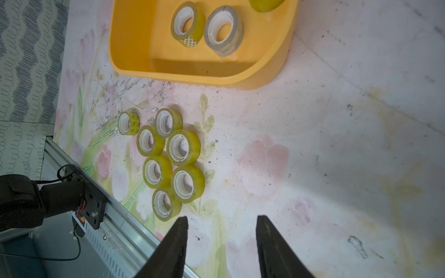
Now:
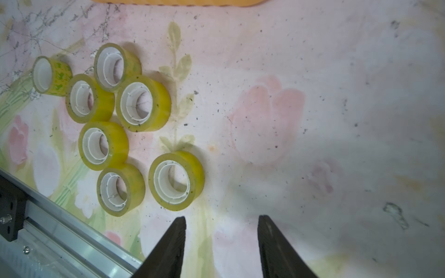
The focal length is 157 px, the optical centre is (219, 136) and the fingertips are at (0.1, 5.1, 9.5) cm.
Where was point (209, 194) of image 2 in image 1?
[224, 213]
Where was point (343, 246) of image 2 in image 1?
[319, 265]
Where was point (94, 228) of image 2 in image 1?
[147, 228]
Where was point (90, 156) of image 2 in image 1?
[148, 178]
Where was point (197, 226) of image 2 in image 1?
[215, 235]
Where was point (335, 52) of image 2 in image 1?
[309, 122]
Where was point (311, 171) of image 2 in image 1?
[294, 205]
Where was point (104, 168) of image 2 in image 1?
[157, 187]
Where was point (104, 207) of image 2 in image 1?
[155, 214]
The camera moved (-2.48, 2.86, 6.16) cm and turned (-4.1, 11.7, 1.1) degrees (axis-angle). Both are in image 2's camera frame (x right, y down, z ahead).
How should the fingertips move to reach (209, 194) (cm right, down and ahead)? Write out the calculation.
In image 1: (224, 213)
Lens distortion: small
Without the rotation = (224, 213) rotated by (4.1, -11.7, -1.1) degrees = (193, 201)
Shift in x = 193 - 209 = -16 px
Pixels from centre = 193 - 219 = -26 px
Depth = (focal length * move right - pixels from centre * move ahead) / shift = (157 * (-2.48) - (-26) * 6.16) / (-16) = (-389.36 - (-160.16)) / (-16) = -229.2 / (-16) = 14.3 cm
Right of the camera ≈ -0.9 cm
Down from the camera ≈ 4.9 cm
Offset = (right, down, depth) - fingertips = (-0.9, 4.9, 14.3) - (0.1, 5.1, 9.5) = (-1.0, -0.2, 4.8) cm
Would closing now pinch that exact spot? no
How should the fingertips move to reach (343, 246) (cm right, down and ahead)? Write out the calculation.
In image 1: (319, 265)
Lens distortion: small
Without the rotation = (319, 265) rotated by (4.1, -11.7, -1.1) degrees = (277, 235)
Shift in x = 277 - 343 = -66 px
Pixels from centre = 277 - 219 = 58 px
Depth = (focal length * move right - pixels from centre * move ahead) / shift = (157 * (-2.48) - 58 * 6.16) / (-66) = (-389.36 - 357.28) / (-66) = -746.64 / (-66) = 11.3 cm
Right of the camera ≈ 9.0 cm
Down from the camera ≈ 7.4 cm
Offset = (right, down, depth) - fingertips = (9.0, 7.4, 11.3) - (0.1, 5.1, 9.5) = (8.9, 2.3, 1.8) cm
Would closing now pinch that exact spot? no
